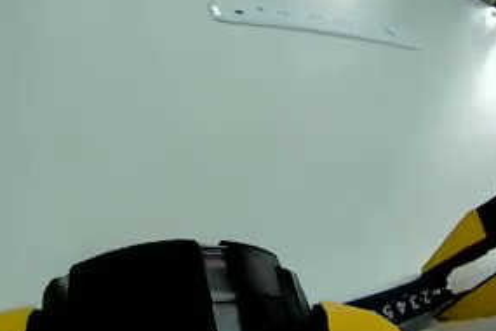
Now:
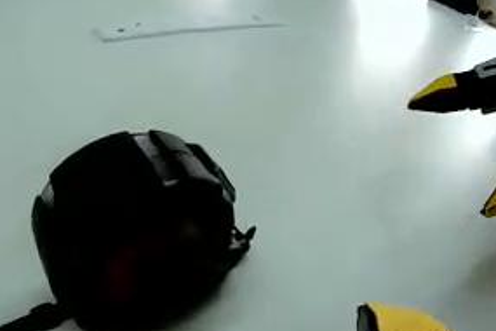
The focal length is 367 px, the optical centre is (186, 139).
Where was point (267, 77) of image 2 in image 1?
[389, 115]
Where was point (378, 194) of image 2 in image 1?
hidden
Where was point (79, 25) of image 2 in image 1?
out of view
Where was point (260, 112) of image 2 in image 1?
[373, 162]
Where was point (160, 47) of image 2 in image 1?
[279, 45]
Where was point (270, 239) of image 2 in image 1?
out of view
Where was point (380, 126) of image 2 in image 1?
hidden
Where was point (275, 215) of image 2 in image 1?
hidden
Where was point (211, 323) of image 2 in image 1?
out of view
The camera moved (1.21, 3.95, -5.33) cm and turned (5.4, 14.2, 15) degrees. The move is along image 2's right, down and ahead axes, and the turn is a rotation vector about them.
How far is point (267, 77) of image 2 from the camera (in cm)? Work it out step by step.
Match in image 1: (389, 115)
Lens distortion: too large to triangulate
Depth by eye ≈ 40.3 cm
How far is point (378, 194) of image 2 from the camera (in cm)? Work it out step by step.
Match in image 1: hidden, so can't triangulate
Depth by eye ≈ 25.8 cm
